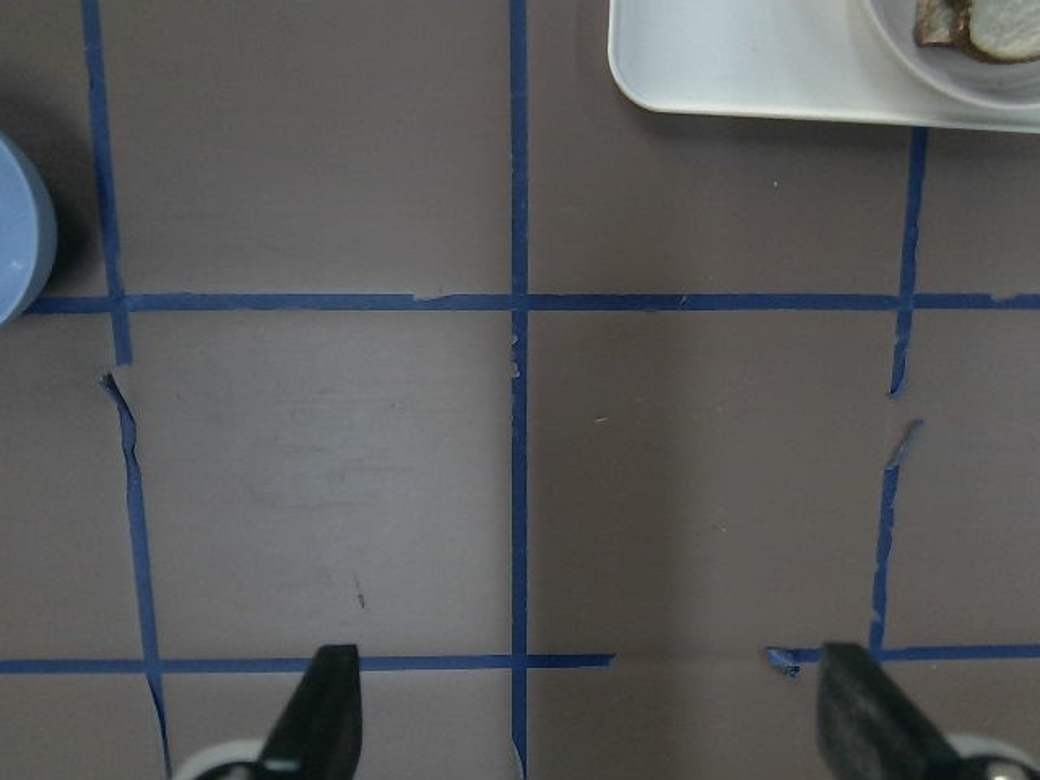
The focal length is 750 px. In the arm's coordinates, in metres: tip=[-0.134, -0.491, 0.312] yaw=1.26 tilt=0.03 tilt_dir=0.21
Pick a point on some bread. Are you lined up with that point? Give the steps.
Bread: pixel (995, 31)
Where the gripper would land: (541, 416)
Gap right in the picture ≈ 0.250 m
Gap up in the picture ≈ 0.212 m
Picture right, in the arm's axes = (cos(yaw), sin(yaw)) = (cos(1.26), sin(1.26)) = (0.306, 0.952)
Picture up, in the arm's axes = (-sin(yaw), cos(yaw)) = (-0.952, 0.306)
Move = gap right · picture right + gap up · picture up = 0.250 · (0.306, 0.952) + 0.212 · (-0.952, 0.306) = (-0.125, 0.303) m
Target = tip + move = (-0.134, -0.491) + (-0.125, 0.303) = (-0.259, -0.188) m
Length of the move = √((-0.125)² + 0.303²) = 0.328 m
Lined up (within 0.02 m)? 0.328 ≥ 0.02, so no
